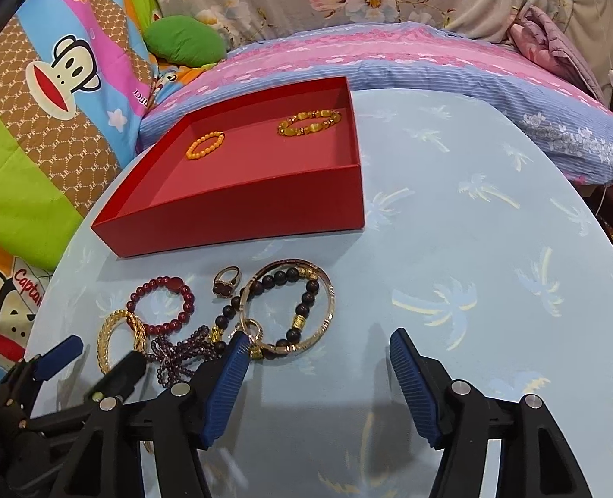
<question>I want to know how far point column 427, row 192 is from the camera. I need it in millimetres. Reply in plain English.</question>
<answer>Looks like 191 mm.</answer>
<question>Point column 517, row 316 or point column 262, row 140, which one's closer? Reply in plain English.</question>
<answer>Going with point column 517, row 316.</answer>
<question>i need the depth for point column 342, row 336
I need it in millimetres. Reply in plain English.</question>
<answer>136 mm or so.</answer>
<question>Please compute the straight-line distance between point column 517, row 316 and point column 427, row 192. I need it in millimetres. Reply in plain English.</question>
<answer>116 mm</answer>
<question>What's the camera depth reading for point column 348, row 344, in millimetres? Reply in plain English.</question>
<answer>Somewhere near 133 mm.</answer>
